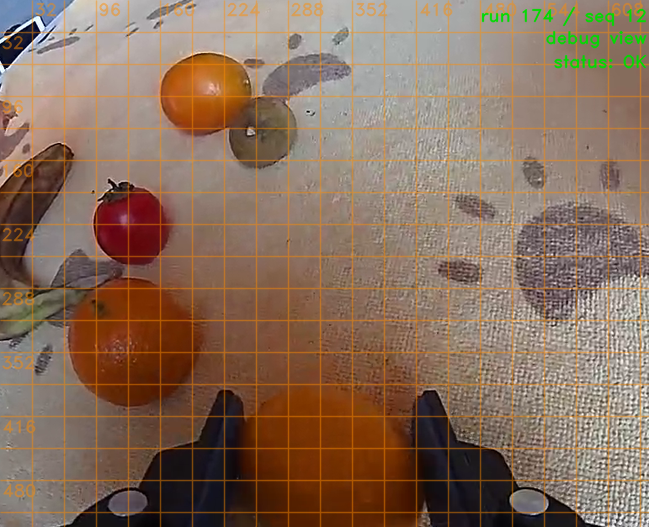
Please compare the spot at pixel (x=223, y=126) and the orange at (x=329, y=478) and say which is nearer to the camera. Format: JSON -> {"answer": "orange at (x=329, y=478)"}
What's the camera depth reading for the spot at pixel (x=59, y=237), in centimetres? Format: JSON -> {"answer_cm": 23.0}
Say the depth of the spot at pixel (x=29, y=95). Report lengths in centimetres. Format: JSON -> {"answer_cm": 35.3}
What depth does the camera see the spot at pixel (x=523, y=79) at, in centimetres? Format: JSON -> {"answer_cm": 19.5}
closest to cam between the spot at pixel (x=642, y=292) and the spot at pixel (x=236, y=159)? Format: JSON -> {"answer": "spot at pixel (x=642, y=292)"}
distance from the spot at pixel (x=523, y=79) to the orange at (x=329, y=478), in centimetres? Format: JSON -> {"answer_cm": 17.4}
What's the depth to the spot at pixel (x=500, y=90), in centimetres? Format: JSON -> {"answer_cm": 19.5}
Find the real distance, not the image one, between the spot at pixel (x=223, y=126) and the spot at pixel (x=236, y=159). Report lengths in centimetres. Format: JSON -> {"answer_cm": 2.3}
